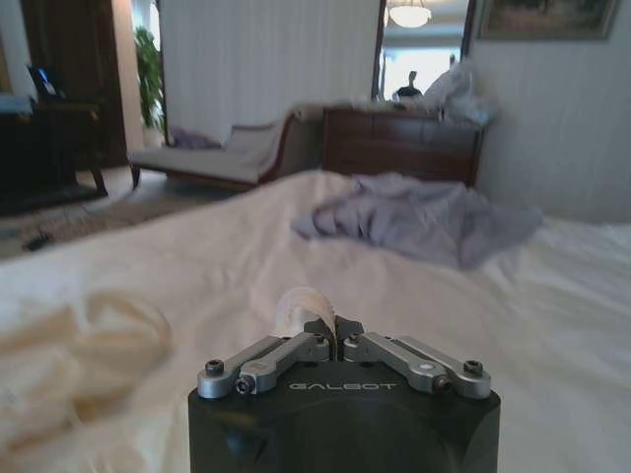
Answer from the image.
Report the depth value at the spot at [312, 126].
Roughly 3.07 m.
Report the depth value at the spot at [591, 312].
Roughly 0.59 m.
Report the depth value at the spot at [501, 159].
Roughly 2.93 m.
